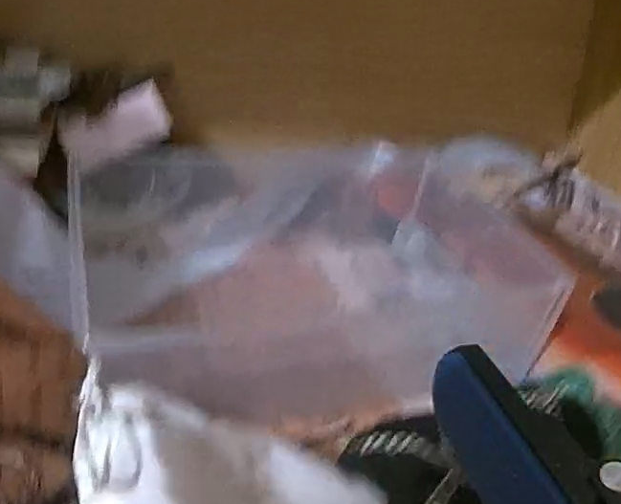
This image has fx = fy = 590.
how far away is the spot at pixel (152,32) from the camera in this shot The depth is 403 millimeters.
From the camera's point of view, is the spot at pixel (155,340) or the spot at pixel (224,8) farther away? It would be the spot at pixel (224,8).
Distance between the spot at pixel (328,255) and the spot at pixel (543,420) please About 328 millimeters.
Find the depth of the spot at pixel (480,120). Roughly 543 millimeters.
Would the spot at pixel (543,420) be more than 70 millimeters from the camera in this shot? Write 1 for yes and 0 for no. 1
